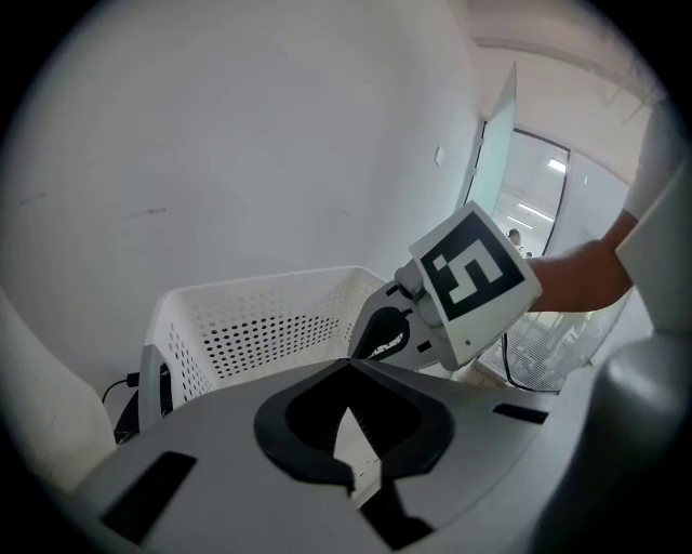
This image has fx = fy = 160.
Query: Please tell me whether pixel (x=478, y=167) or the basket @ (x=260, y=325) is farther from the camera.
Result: The farther one is pixel (x=478, y=167).
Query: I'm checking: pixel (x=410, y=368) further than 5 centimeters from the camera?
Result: Yes
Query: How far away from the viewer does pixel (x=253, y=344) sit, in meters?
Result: Estimated at 0.256 meters.
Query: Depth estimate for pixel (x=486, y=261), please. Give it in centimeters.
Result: It's about 7.5 centimeters away.
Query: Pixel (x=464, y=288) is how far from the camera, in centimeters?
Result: Estimated at 8.5 centimeters.
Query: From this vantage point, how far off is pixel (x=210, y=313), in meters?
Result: The depth is 0.186 meters.
